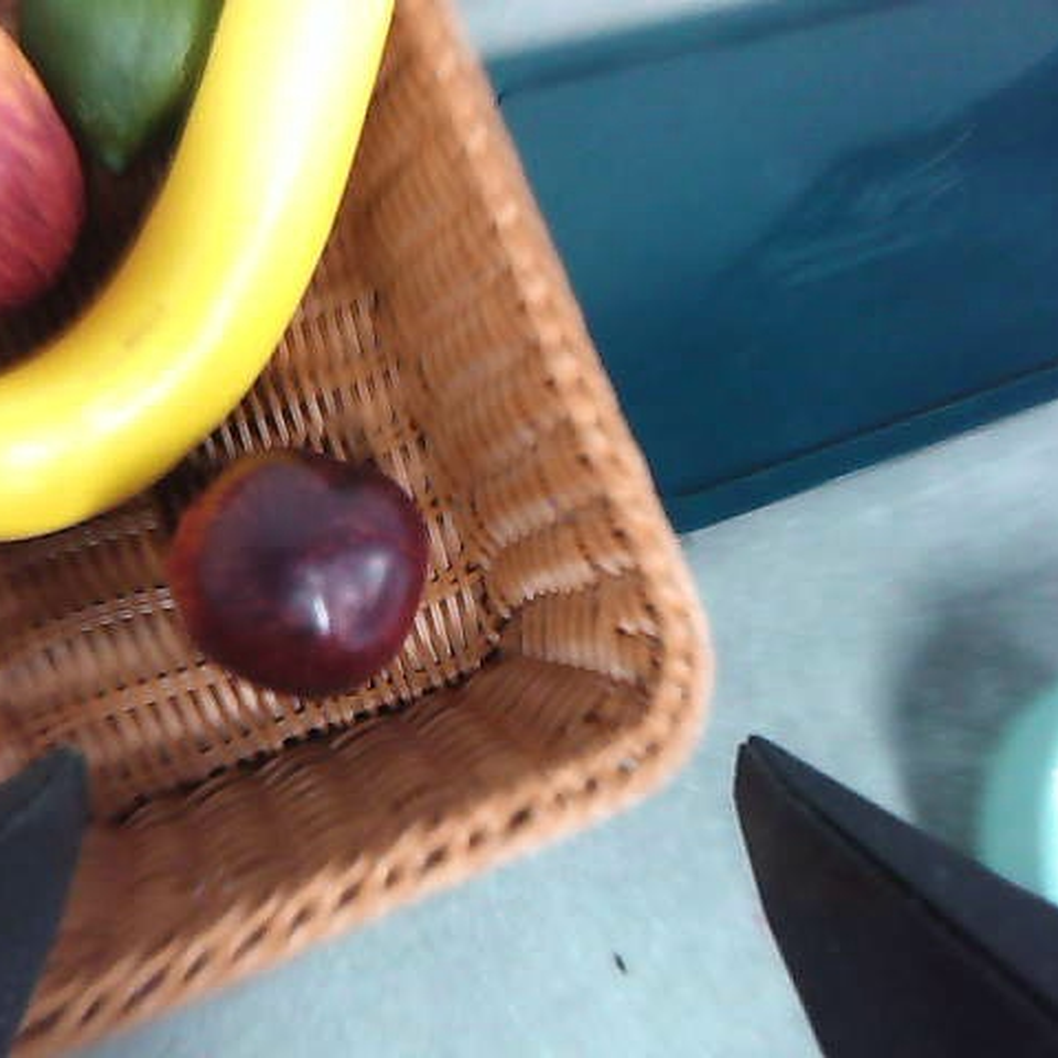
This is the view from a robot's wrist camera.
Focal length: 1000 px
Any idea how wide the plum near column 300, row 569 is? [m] 0.059 meters
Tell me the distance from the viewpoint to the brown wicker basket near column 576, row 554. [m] 0.250 meters
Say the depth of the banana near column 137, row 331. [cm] 23.5 centimeters
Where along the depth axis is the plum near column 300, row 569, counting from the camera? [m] 0.213 meters
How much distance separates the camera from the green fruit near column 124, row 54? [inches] 9.5 inches
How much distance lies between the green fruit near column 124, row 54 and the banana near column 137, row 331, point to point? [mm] 68 millimeters
